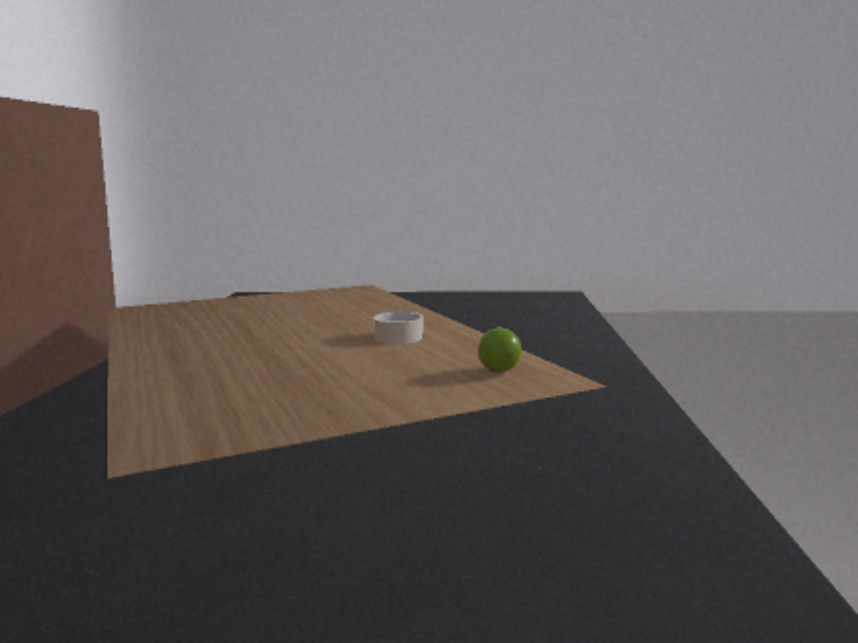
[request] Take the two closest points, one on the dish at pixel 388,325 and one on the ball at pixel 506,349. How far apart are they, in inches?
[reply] 4.9
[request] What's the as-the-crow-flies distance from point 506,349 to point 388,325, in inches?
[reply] 7.1
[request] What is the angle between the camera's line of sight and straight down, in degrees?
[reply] 77
